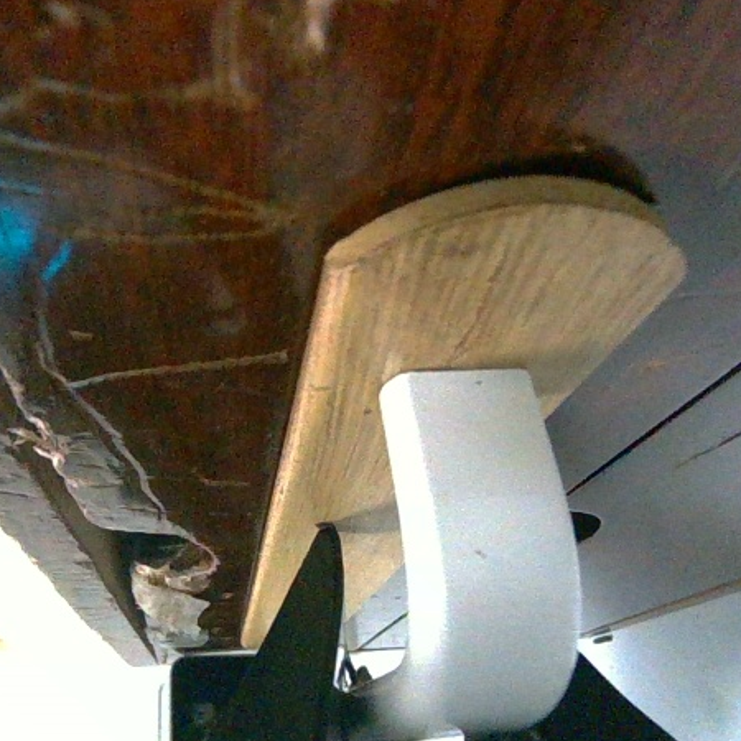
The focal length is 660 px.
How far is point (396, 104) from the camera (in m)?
0.04
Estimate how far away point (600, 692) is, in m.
0.07
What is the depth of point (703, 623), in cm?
24.2
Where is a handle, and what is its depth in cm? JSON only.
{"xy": [475, 545], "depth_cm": 5.6}
